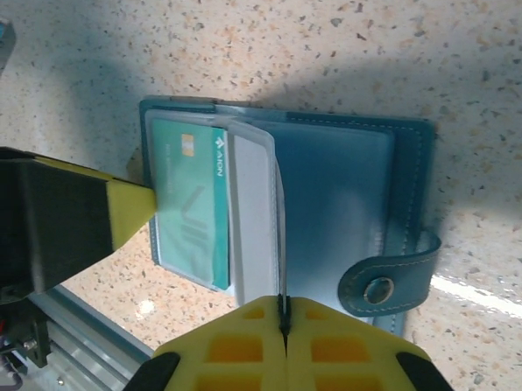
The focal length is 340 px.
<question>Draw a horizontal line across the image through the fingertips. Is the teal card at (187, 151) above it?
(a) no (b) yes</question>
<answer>b</answer>
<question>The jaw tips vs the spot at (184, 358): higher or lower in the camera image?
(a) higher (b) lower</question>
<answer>a</answer>
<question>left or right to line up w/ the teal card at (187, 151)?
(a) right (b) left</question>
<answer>b</answer>
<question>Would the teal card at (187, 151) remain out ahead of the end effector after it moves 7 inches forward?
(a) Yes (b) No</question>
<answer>b</answer>
